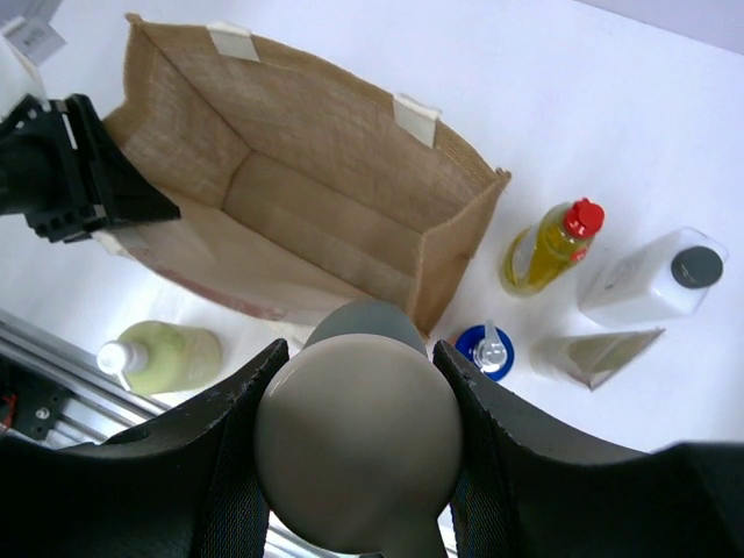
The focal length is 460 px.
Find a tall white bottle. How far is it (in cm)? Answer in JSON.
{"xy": [646, 281], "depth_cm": 40.6}
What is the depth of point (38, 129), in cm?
32.3
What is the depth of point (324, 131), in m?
0.489
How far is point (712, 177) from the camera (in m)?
0.571
